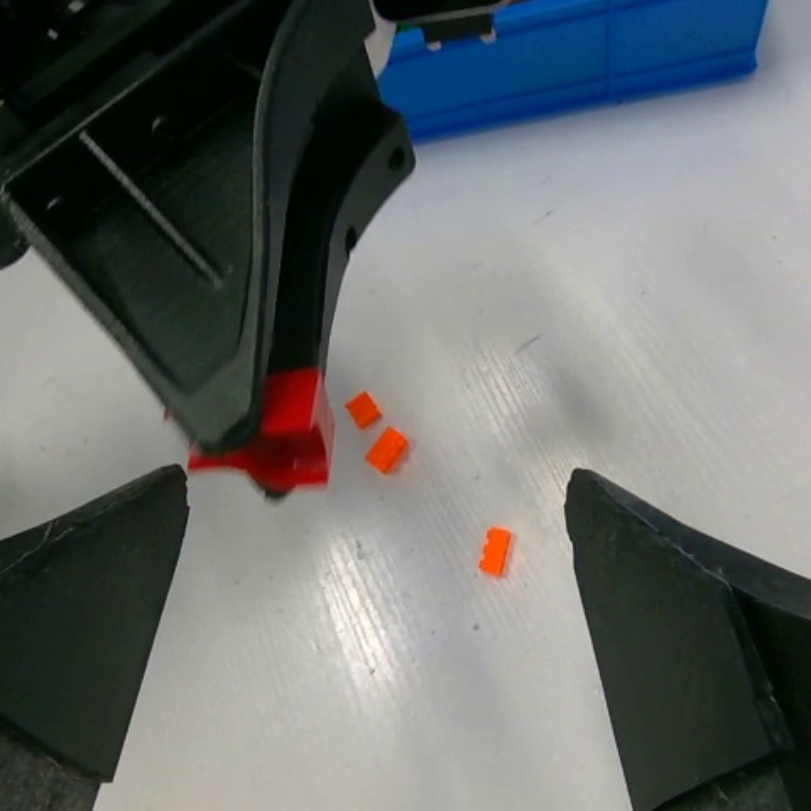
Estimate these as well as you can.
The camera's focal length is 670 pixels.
What is the lateral distance, with direction, from the gripper tips to the blue compartmented plastic bin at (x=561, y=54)? Roughly is fine. 10 cm to the right.
gap between jaw tips and the small orange brick at (x=392, y=446)? Roughly is fine. Around 22 cm.
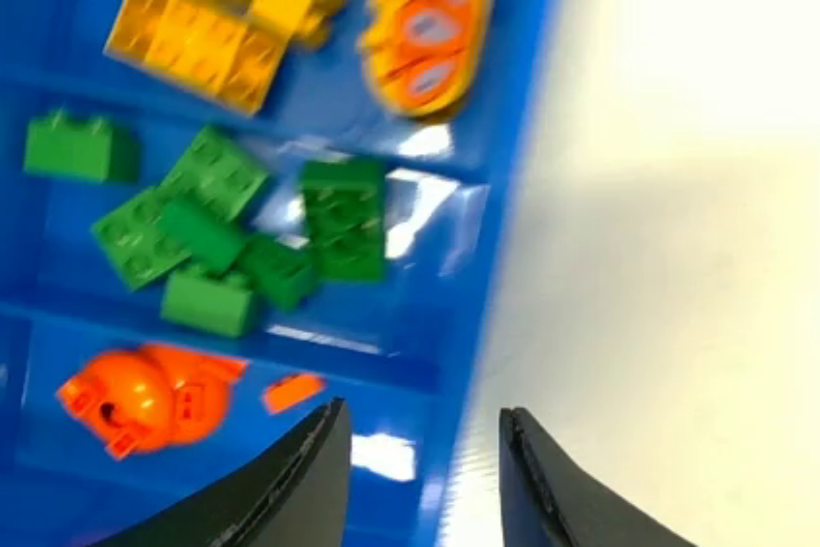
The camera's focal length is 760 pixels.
What is the lateral distance, with direction, from the gripper tips to the blue compartmented plastic bin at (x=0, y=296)? Roughly is fine. 17 cm to the left.
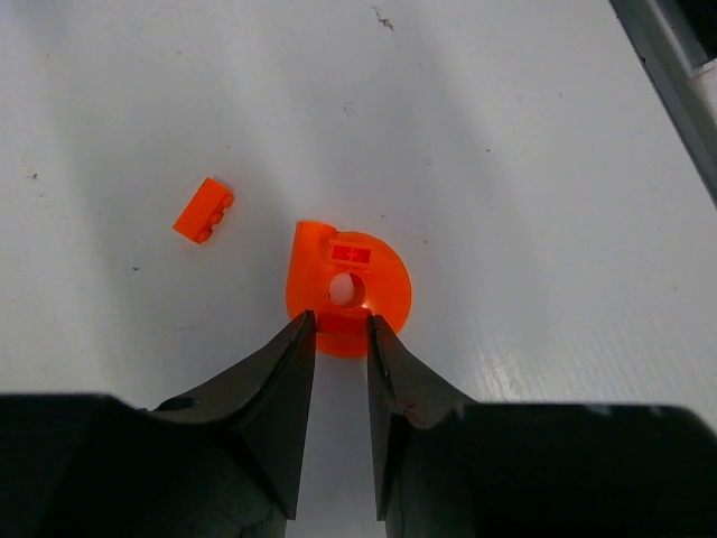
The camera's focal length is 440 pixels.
What is the lateral distance, with direction, from the gripper tips to the small orange brick? Roughly is fine. 5 cm to the left.
